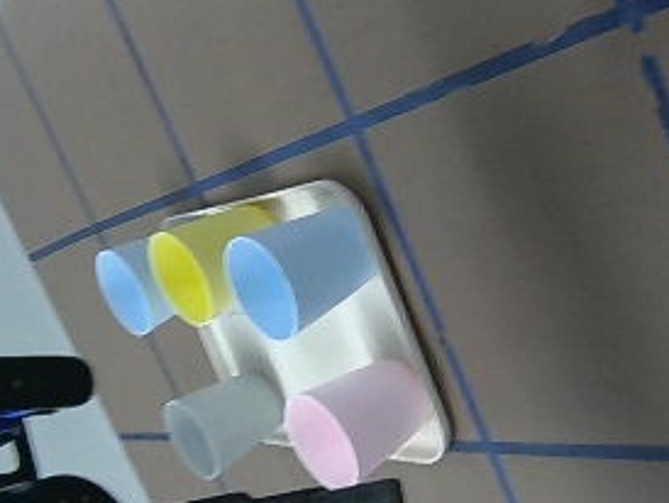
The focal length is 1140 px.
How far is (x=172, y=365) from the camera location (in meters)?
1.132

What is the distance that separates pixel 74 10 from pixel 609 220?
1.816ft

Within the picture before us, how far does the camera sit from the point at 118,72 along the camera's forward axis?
0.961 m

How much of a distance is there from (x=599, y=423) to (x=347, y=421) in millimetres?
167

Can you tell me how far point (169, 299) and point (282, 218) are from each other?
107 millimetres

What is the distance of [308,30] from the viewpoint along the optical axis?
0.742 metres

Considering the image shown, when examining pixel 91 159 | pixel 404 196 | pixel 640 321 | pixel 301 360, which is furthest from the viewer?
pixel 91 159

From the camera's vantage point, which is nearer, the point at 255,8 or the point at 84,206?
the point at 255,8

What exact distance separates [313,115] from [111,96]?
0.285 meters

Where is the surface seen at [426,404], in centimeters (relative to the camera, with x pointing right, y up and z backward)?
(6.4, -10.7, -78.8)

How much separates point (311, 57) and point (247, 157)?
133 mm

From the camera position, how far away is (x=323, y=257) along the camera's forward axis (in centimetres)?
74.0

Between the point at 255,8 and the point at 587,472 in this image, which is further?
the point at 255,8

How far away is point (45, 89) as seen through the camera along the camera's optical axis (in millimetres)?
1090

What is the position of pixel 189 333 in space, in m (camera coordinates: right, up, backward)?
(-0.137, -0.077, -1.069)

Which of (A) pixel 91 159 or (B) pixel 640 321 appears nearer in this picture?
(B) pixel 640 321

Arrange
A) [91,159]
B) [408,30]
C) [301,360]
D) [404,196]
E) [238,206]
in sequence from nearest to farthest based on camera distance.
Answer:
[408,30]
[404,196]
[238,206]
[301,360]
[91,159]

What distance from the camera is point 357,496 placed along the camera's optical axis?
0.367 meters

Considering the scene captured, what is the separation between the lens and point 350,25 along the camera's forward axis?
2.319 feet

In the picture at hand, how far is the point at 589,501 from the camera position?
709 millimetres

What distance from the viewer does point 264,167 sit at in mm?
846

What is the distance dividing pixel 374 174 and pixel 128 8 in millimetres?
283

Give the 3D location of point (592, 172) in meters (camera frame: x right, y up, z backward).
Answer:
(0.134, 0.041, -0.600)
